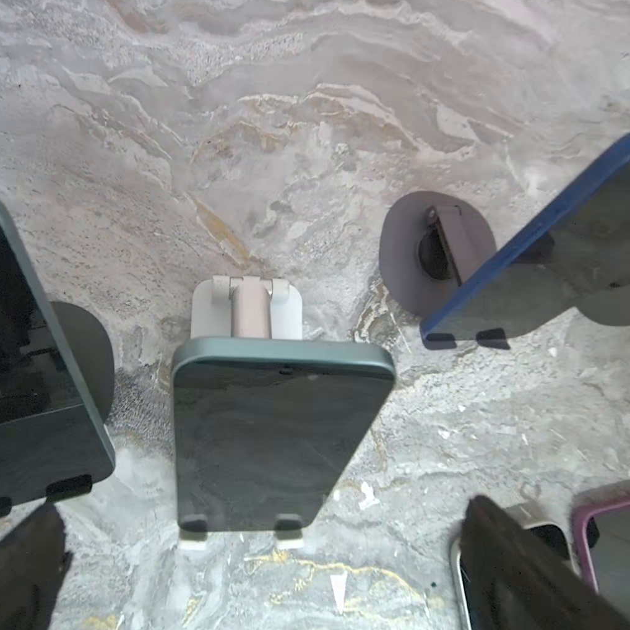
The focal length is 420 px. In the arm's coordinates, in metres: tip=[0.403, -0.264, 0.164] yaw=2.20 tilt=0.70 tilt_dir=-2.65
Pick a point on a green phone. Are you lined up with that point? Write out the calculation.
Green phone: at (280, 437)
Spot straight below the gripper: (235, 470)
Gap right in the image ~ 0.014 m
Gap up in the image ~ 0.013 m
Image right, in the arm's axes = (cos(yaw), sin(yaw)) = (cos(2.20), sin(2.20)) = (-0.589, 0.808)
Image up, in the arm's axes = (-sin(yaw), cos(yaw)) = (-0.808, -0.589)
Move = gap right * image right + gap up * image up = 0.014 * (-0.589, 0.808) + 0.013 * (-0.808, -0.589) = (-0.019, 0.004) m
Target = tip + move = (0.403, -0.264) + (-0.019, 0.004) = (0.384, -0.260) m
Distance to move = sqrt((-0.019)**2 + 0.004**2) = 0.019 m
Lined up (within 0.02 m)? 0.019 < 0.02, so yes
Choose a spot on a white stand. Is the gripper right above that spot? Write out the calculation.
White stand: at (249, 309)
Spot straight below the gripper: (235, 470)
Gap right in the image ~ 0.010 m
Gap up in the image ~ 0.068 m
Image right, in the arm's axes = (cos(yaw), sin(yaw)) = (cos(2.20), sin(2.20)) = (-0.589, 0.808)
Image up, in the arm's axes = (-sin(yaw), cos(yaw)) = (-0.808, -0.589)
Move = gap right * image right + gap up * image up = 0.010 * (-0.589, 0.808) + 0.068 * (-0.808, -0.589) = (-0.061, -0.032) m
Target = tip + move = (0.403, -0.264) + (-0.061, -0.032) = (0.342, -0.296) m
Distance to move = sqrt((-0.061)**2 + (-0.032)**2) = 0.069 m
Lined up (within 0.02 m)? 0.069 >= 0.02, so no
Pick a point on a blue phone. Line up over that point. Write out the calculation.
Blue phone: at (611, 225)
Spot straight below the gripper: (235, 470)
Gap right in the image ~ 0.138 m
Gap up in the image ~ 0.085 m
Image right, in the arm's axes = (cos(yaw), sin(yaw)) = (cos(2.20), sin(2.20)) = (-0.589, 0.808)
Image up, in the arm's axes = (-sin(yaw), cos(yaw)) = (-0.808, -0.589)
Move = gap right * image right + gap up * image up = 0.138 * (-0.589, 0.808) + 0.085 * (-0.808, -0.589) = (-0.150, 0.061) m
Target = tip + move = (0.403, -0.264) + (-0.150, 0.061) = (0.253, -0.203) m
Distance to move = sqrt((-0.150)**2 + 0.061**2) = 0.162 m
Already lined up (within 0.02 m)? 0.162 >= 0.02, so no
